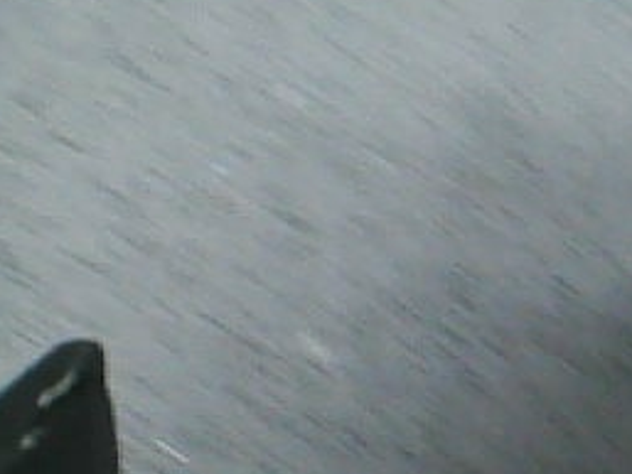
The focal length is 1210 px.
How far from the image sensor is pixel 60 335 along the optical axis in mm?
292

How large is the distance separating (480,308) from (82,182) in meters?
0.101

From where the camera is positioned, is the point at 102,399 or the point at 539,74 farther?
the point at 539,74

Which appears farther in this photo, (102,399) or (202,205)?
(202,205)

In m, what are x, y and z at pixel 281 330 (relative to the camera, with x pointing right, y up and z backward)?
(-0.008, -0.022, -0.294)

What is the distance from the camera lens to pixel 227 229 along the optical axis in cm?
29.9

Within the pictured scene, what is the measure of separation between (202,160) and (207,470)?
73 mm

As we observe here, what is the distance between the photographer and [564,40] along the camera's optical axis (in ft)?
1.033

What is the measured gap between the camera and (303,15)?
314mm

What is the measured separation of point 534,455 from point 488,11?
115 millimetres

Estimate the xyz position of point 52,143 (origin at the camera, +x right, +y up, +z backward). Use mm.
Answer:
(-63, 23, -303)

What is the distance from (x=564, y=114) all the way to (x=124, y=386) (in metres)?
0.127

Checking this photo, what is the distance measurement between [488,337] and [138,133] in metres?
0.099

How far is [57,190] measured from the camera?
0.300m

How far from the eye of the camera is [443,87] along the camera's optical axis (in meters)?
0.310

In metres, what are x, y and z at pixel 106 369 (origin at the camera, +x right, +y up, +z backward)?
(-0.047, -0.030, -0.290)

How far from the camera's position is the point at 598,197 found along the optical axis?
0.998 ft

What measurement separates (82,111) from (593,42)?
5.23 inches

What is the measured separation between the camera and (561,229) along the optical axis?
0.990 feet

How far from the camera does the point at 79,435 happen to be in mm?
107
